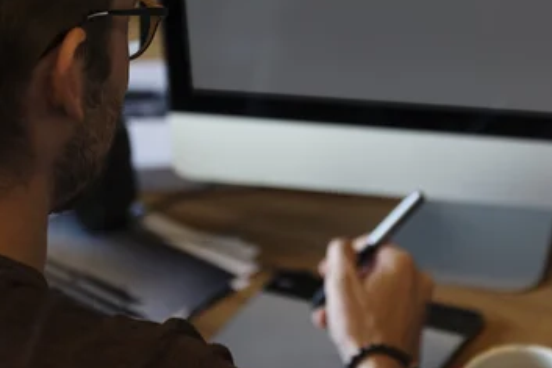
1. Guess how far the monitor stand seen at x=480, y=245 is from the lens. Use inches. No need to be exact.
About 64 inches.
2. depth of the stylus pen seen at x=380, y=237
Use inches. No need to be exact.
About 60 inches.
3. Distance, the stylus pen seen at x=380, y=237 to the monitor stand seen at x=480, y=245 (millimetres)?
About 146 millimetres.
